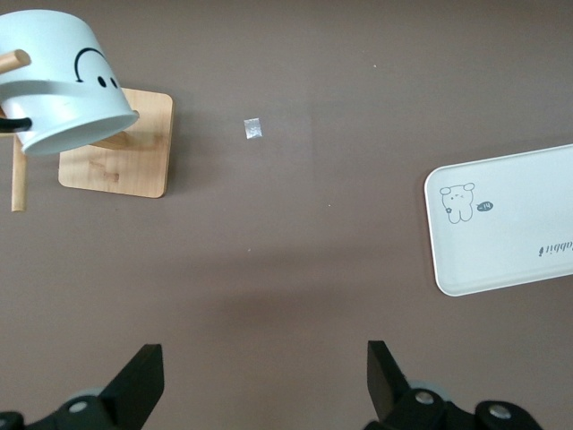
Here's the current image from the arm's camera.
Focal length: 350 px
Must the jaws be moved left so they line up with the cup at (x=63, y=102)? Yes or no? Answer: Yes.
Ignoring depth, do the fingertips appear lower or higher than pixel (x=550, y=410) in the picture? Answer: Higher.
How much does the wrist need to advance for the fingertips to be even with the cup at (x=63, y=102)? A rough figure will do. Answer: Around 10 cm.
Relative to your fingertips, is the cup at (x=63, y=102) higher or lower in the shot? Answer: Higher.
